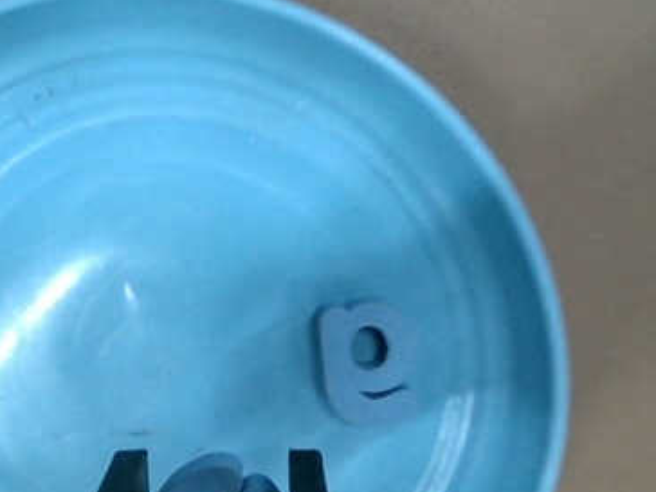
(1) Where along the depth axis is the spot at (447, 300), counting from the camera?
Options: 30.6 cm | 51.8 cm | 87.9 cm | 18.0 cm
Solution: 18.0 cm
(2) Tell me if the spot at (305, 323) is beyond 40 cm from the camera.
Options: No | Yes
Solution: No
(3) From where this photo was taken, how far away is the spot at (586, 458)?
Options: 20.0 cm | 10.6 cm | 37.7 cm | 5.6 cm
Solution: 20.0 cm
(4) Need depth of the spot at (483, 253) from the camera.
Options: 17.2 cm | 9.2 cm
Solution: 17.2 cm
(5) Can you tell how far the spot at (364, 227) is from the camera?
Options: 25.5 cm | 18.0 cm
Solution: 18.0 cm
